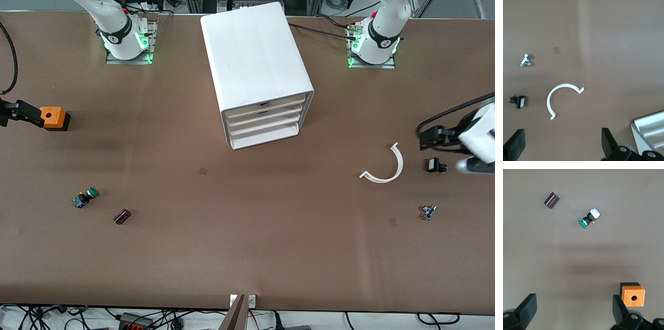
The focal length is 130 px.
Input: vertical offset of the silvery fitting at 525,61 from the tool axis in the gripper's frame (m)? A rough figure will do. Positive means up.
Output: 0.11
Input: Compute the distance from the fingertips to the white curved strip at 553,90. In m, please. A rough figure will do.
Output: 0.40
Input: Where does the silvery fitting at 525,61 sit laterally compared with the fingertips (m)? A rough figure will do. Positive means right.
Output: -0.18
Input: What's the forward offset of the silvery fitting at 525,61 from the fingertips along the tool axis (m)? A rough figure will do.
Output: 0.38
